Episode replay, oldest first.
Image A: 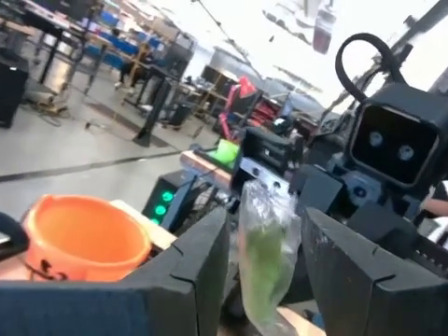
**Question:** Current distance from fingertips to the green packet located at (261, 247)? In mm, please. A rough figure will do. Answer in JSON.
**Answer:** {"estimate_mm": 10}

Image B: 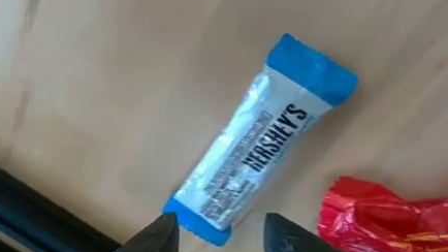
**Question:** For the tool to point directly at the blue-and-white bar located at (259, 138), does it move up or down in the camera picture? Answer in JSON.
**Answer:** {"estimate": "up"}

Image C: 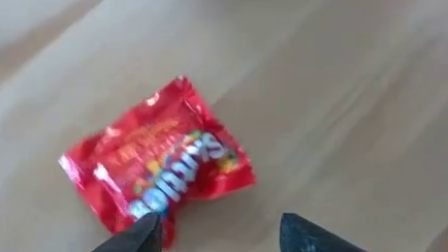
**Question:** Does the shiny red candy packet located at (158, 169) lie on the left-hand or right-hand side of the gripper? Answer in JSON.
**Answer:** {"estimate": "left"}

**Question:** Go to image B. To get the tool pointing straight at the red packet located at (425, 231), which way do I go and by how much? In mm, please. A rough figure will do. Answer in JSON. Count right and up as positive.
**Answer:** {"right_mm": 76, "up_mm": -7}

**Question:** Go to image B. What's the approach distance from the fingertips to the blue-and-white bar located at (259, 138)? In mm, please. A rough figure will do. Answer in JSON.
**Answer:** {"estimate_mm": 30}

